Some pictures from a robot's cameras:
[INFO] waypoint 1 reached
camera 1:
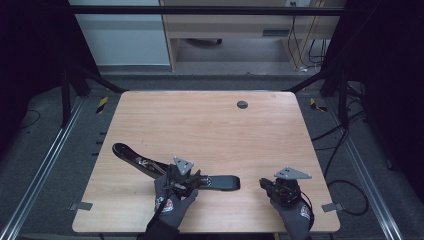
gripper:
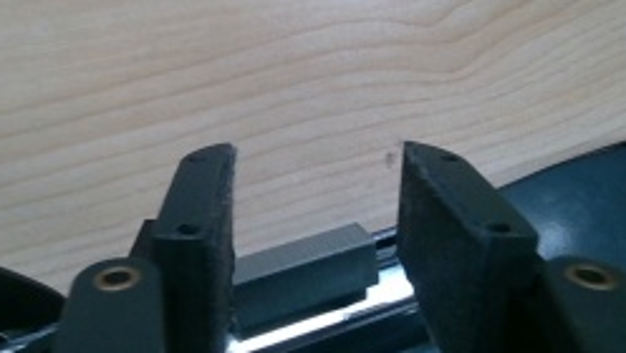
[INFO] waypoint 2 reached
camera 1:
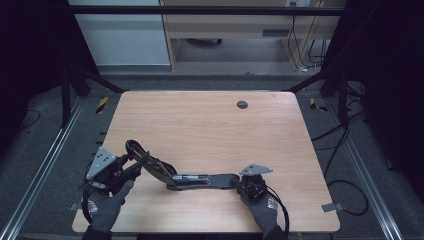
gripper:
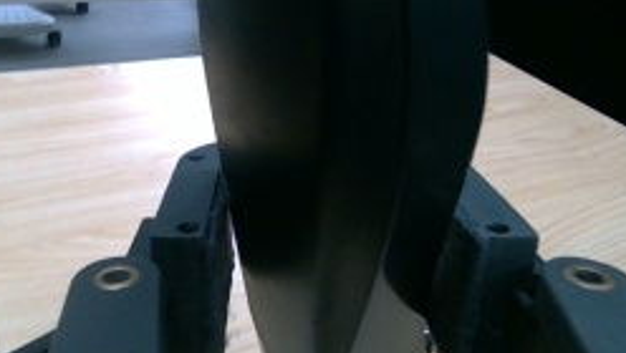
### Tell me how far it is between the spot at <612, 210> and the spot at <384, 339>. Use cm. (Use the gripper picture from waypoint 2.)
Around 46 centimetres

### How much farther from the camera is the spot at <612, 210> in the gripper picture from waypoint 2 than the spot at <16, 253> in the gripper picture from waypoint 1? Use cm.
31 centimetres

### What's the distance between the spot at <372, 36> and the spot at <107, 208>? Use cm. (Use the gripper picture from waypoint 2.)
Around 33 centimetres

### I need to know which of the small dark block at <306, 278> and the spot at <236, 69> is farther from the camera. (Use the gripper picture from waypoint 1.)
The spot at <236, 69>

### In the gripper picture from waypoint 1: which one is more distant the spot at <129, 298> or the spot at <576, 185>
The spot at <576, 185>

